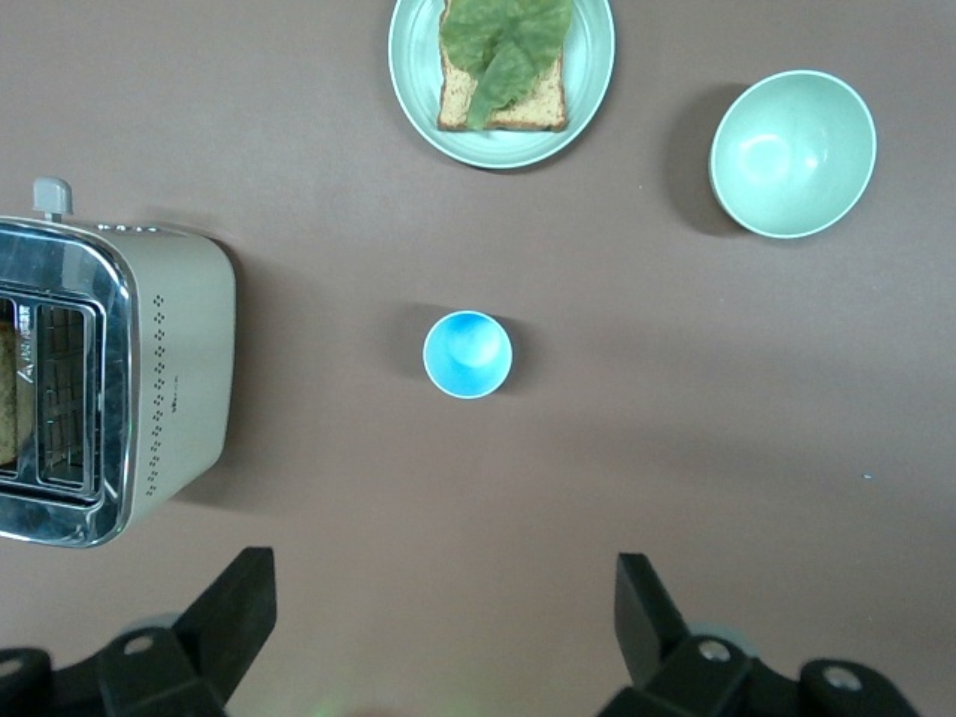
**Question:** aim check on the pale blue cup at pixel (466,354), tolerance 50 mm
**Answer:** yes

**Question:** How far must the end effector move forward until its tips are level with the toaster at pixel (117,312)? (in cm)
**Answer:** 25.3 cm

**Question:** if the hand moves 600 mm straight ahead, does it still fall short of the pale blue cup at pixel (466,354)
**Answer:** no

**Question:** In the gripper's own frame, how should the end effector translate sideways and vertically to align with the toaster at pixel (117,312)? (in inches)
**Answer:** 9.9 in left / 3.0 in up

